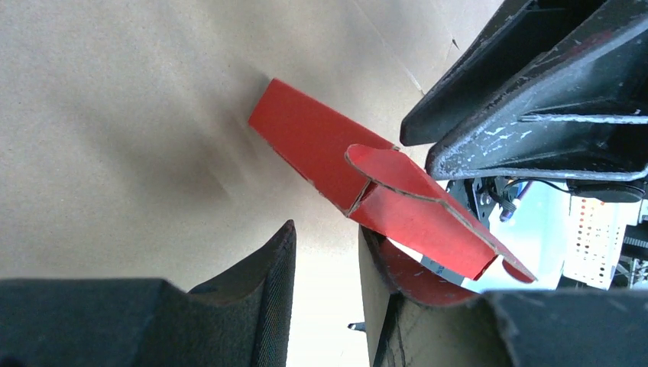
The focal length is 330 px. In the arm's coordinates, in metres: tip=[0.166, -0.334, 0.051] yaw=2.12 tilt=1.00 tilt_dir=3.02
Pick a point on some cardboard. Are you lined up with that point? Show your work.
Cardboard: pixel (365, 176)
Spot straight below the gripper: (281, 212)
Offset right in the image: about -0.013 m (measured parallel to the ground, though from here the point appears right of the landing spot)
Offset up in the image: about 0.027 m
Image right, in the arm's axes = (cos(yaw), sin(yaw)) = (cos(2.12), sin(2.12)) = (-0.522, 0.853)
Image up, in the arm's axes = (-sin(yaw), cos(yaw)) = (-0.853, -0.522)
Move = offset right * image right + offset up * image up = -0.013 * (-0.522, 0.853) + 0.027 * (-0.853, -0.522) = (-0.016, -0.025) m
Target = tip + move = (0.166, -0.334) + (-0.016, -0.025) = (0.150, -0.359) m
Length of the move = sqrt((-0.016)^2 + (-0.025)^2) = 0.030 m
Lined up (within 0.02 m)? 0.030 >= 0.02, so no
